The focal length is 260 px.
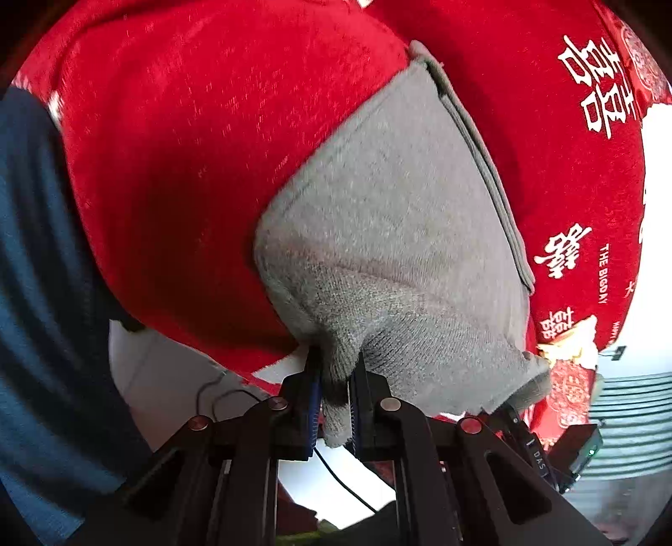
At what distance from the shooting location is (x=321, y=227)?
0.11 meters

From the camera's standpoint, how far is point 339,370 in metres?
0.10

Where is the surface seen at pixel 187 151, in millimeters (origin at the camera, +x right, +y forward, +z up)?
(-61, 81, 54)

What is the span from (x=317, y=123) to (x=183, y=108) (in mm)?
62

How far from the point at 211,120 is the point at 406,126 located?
11.1 centimetres

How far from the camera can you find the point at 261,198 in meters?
0.10

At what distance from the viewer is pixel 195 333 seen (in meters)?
0.13

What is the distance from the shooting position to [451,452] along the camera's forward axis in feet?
0.21

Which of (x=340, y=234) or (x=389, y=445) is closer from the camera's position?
(x=389, y=445)

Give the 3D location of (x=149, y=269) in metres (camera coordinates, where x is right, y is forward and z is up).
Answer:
(-0.089, 0.099, 0.008)

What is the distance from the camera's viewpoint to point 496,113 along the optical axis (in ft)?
1.12

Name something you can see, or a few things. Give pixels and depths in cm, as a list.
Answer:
- grey knit garment [398,227]: 12.9 cm
- red sofa cover [202,160]: 8.5 cm

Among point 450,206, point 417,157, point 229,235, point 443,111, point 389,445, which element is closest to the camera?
point 389,445

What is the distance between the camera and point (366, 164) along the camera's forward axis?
0.373 feet

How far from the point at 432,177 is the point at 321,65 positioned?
96 millimetres

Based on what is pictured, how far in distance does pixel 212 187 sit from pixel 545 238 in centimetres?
71.0

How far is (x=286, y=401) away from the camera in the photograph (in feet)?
0.26

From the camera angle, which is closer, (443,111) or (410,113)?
(410,113)
